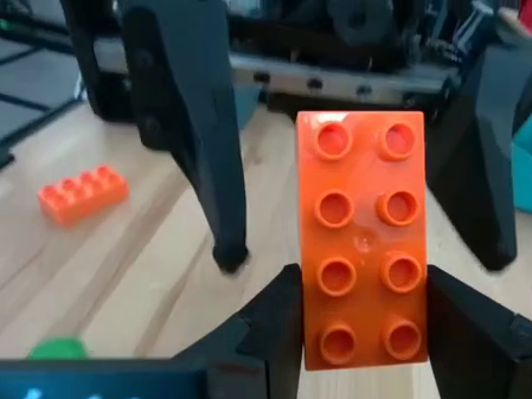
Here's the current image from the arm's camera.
Before I pick it up, is the orange block near (361, 177) wider than 80 mm? -> No
Give me the longest visible dimension of the orange block near (361, 177). A rough figure will do. Reply in plain English. -> I'd put the orange block near (361, 177) at 63 mm.
Estimate the distance between the camera and the orange block near (361, 177). A rough figure will do. Reply in plain English. -> About 97 mm.
